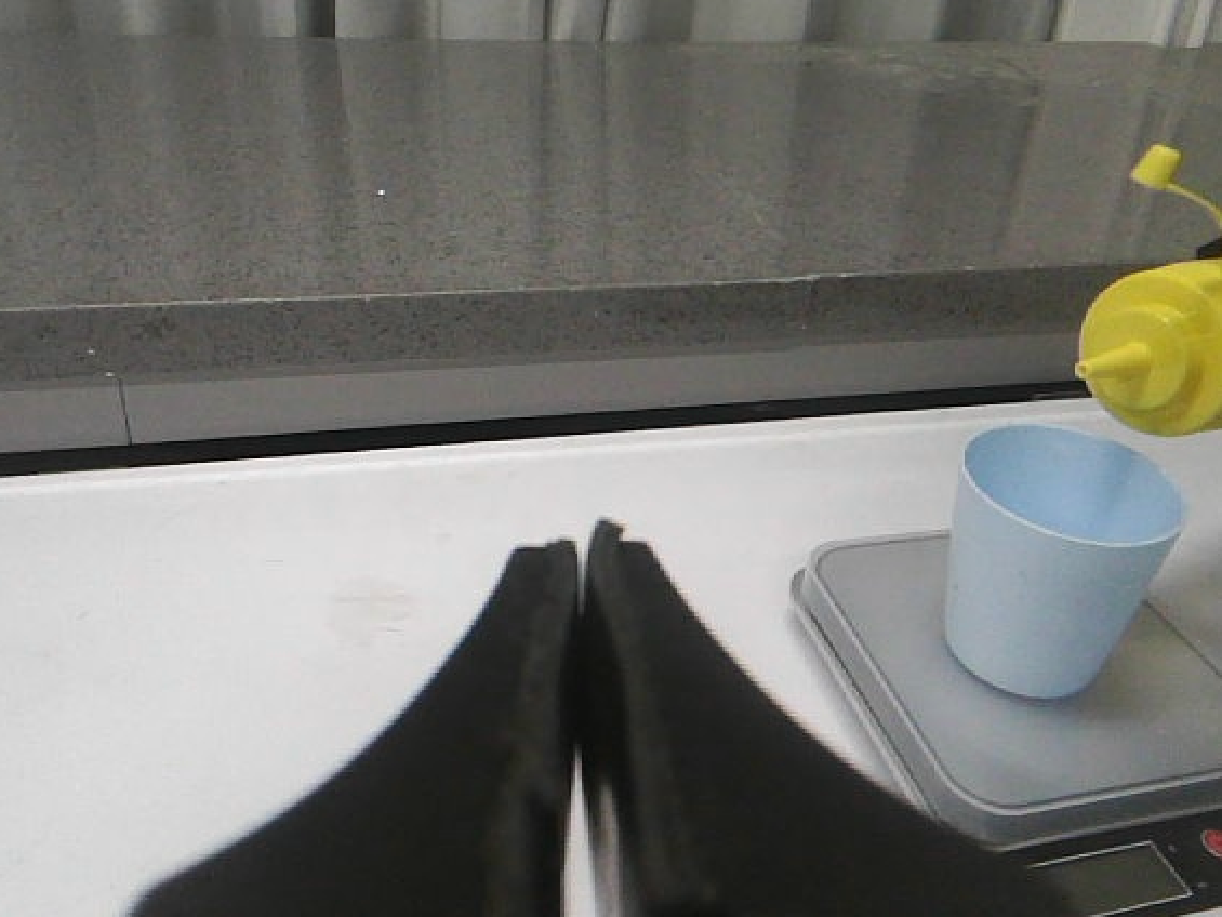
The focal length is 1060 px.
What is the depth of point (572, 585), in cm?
11.6
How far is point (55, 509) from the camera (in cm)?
53.3
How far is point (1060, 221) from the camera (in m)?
0.682
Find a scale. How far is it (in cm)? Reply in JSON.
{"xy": [1127, 788], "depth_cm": 36.5}
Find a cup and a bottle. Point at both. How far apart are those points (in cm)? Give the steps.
Cup: pixel (1032, 554), depth ≈ 36.3 cm
Bottle: pixel (1175, 338), depth ≈ 36.4 cm
Difference across the image ≈ 8.8 cm
Depth difference = 36.4 − 36.3 = 0.1 cm
Total distance = √(difference across the image² + depth difference²) = √(8.8² + 0.1²) = 8.8 cm
